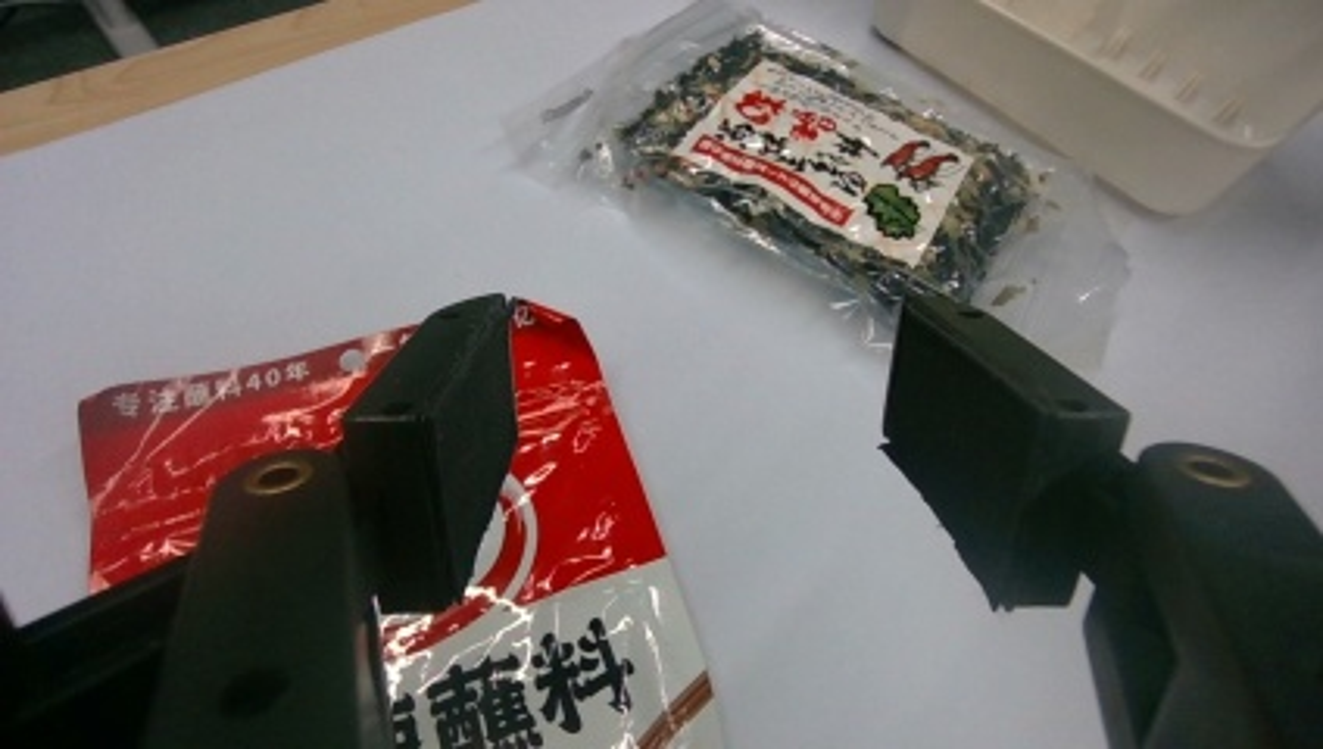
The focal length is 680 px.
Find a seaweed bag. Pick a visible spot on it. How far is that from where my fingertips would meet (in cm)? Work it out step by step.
Where the fingertips would meet: pixel (690, 345), depth ≈ 10.8 cm
Seaweed bag: pixel (728, 117), depth ≈ 32.3 cm
Ahead = object depth - fingertip depth = 32.3 - 10.8 = 21.5 cm
Right of the fingertips ≈ 2.8 cm
Down from the fingertips ≈ -11.9 cm
Total distance = √(ahead² + right² + down²) = √(21.5² + 2.8² + (-11.9)²) = 24.7 cm
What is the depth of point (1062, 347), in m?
0.29
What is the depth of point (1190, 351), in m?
0.30
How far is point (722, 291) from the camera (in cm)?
28.3
